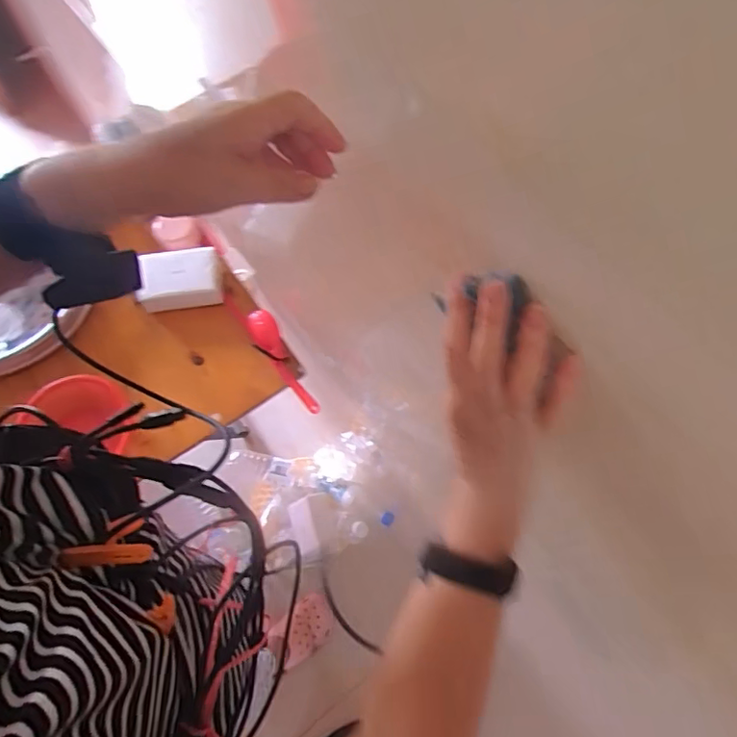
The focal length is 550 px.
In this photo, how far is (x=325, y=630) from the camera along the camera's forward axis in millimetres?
1273

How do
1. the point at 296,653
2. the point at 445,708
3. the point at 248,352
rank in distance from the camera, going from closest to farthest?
the point at 445,708 < the point at 248,352 < the point at 296,653

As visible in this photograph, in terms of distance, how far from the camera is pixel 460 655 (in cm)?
40.4

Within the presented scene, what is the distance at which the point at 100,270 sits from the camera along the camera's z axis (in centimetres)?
38.0

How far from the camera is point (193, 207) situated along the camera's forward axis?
1.169 feet

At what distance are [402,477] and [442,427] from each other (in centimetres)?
15.3

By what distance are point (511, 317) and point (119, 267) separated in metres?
0.265

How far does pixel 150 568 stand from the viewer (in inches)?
17.63

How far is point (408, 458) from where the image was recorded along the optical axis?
4.359ft

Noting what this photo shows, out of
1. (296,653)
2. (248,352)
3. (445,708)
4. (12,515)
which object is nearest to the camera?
(12,515)

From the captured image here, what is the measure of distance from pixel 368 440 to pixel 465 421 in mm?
971

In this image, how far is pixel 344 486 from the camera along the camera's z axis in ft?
4.178

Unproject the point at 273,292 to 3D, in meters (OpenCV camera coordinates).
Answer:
(-0.190, -0.151, 1.107)

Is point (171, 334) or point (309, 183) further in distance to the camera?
point (171, 334)

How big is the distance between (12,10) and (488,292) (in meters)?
2.013

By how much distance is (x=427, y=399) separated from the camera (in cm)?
128.6

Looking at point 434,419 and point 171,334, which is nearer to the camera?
point 171,334

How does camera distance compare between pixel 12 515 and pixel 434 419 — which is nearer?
pixel 12 515

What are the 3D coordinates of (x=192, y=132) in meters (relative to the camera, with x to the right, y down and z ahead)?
(-0.104, -0.140, 0.328)

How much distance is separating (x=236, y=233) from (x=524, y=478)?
777 mm

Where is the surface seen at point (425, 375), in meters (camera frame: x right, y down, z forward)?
(0.130, 0.016, 1.251)

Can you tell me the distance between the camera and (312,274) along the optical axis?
1.042 meters

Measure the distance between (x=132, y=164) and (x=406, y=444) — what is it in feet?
3.521
